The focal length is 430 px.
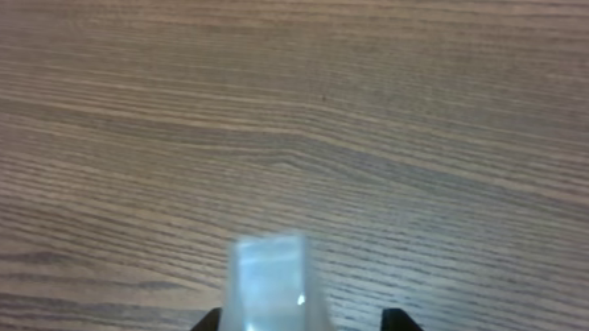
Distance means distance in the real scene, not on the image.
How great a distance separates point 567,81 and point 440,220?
0.12 metres

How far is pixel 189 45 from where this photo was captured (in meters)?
0.31

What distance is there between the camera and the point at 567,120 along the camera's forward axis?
24.2cm

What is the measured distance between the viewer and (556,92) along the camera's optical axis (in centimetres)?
25.0

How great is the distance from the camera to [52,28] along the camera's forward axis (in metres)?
0.33

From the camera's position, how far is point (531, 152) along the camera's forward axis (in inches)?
9.30

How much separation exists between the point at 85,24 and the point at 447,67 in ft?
0.87

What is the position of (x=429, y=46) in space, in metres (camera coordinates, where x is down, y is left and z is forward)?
(-0.077, -0.087, 0.277)

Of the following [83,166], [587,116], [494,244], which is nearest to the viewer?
[494,244]

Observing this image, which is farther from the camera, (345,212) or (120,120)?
(120,120)

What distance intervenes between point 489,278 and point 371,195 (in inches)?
2.87

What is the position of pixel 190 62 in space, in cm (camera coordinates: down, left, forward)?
(-7.1, 7.1, 29.9)

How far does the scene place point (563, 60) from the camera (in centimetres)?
25.9

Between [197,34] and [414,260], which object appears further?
[197,34]

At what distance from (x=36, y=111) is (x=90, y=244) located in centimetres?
11.4

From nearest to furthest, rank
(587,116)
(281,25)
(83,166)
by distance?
(587,116) < (83,166) < (281,25)

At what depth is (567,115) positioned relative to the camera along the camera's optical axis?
0.797 ft

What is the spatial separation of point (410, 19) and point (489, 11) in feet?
0.17

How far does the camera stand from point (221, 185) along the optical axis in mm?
253

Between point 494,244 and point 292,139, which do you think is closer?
point 494,244

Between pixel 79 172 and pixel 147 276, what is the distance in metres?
0.09

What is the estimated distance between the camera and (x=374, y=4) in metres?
0.30

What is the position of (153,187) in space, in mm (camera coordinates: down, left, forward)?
(14, 85, 259)
